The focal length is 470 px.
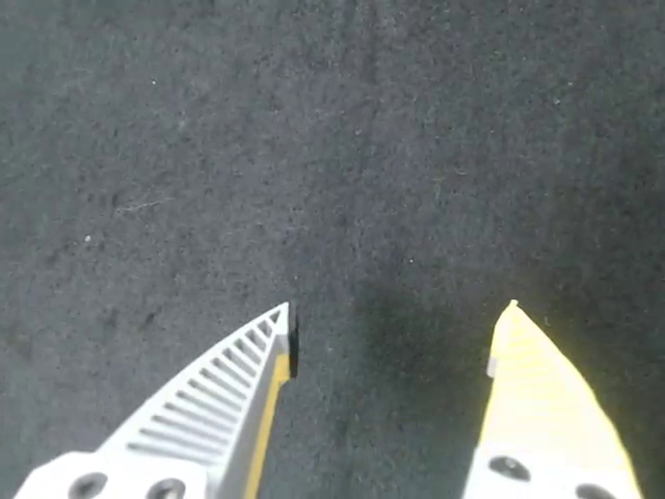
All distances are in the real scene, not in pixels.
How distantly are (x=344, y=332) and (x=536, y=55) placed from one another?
115mm

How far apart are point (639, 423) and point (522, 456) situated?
0.324ft

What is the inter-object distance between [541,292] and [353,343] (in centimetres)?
6.3

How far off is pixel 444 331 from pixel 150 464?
0.105 meters

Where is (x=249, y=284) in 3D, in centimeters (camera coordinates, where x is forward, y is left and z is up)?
(16.2, 2.5, -1.4)

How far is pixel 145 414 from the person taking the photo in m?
0.088

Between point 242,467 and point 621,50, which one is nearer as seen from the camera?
point 242,467

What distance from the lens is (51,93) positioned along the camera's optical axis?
17.7cm

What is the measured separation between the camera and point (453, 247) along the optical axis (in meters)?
0.158

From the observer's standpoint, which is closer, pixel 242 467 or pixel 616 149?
pixel 242 467

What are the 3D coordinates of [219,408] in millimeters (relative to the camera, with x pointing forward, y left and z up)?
(90, 19, -31)

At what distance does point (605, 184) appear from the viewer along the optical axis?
0.156 m

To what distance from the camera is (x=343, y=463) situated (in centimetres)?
15.2

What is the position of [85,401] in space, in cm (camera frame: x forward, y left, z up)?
(16.2, 8.0, -5.4)

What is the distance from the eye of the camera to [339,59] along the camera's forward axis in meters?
0.169

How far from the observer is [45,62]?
0.179 metres

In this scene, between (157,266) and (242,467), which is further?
(157,266)

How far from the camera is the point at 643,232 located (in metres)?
0.154

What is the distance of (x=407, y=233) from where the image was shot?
16.0cm

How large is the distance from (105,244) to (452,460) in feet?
0.450

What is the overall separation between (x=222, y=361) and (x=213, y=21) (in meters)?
0.131
